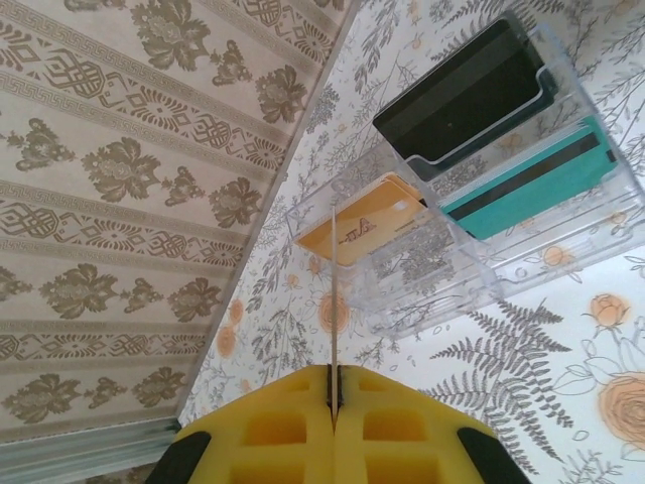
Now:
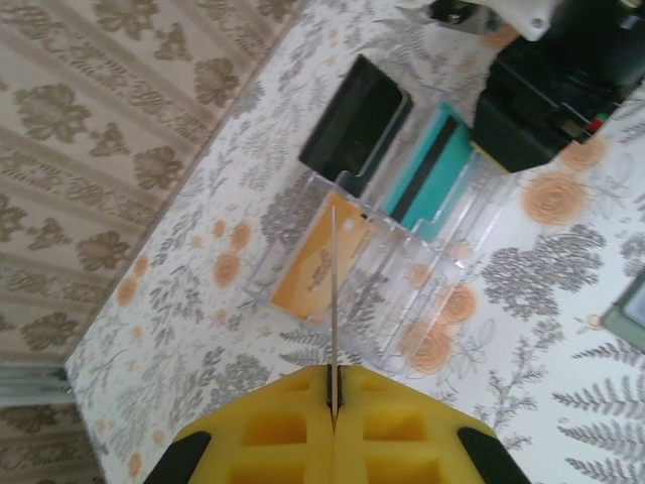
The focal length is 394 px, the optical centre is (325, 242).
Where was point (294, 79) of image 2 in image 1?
[372, 73]
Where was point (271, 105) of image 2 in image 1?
[350, 110]
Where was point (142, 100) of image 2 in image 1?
[208, 134]
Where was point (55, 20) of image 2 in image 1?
[107, 71]
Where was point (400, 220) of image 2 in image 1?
moved
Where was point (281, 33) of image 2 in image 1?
[344, 22]
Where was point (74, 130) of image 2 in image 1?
[146, 183]
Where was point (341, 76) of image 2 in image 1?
[434, 57]
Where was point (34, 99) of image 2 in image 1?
[102, 160]
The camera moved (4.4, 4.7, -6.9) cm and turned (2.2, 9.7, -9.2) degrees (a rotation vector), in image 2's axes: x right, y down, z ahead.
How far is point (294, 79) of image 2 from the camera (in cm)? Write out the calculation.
Match in image 1: (372, 73)
Lens distortion: small
With the camera's turn undone = (372, 73) rotated by (-2.2, -9.7, 9.2) degrees = (330, 96)
Shift in x = 330 − 294 = 36 px
Pixels from centre = 330 − 325 = 5 px
Depth = (focal length × move right − pixels from centre × move ahead) ÷ shift = (394 × 4.4 − 5 × (-6.9)) ÷ 36 = (1733.6 − (-34.5)) ÷ 36 = 1768.1 ÷ 36 = 49.1 cm
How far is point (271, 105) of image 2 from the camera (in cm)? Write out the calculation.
Match in image 1: (350, 110)
Lens distortion: small
With the camera's turn undone = (350, 110) rotated by (-2.2, -9.7, 9.2) degrees = (303, 127)
Shift in x = 303 − 271 = 32 px
Pixels from centre = 303 − 325 = -22 px
Depth = (focal length × move right − pixels from centre × move ahead) ÷ shift = (394 × 4.4 − (-22) × (-6.9)) ÷ 32 = (1733.6 − 151.8) ÷ 32 = 1581.8 ÷ 32 = 49.4 cm
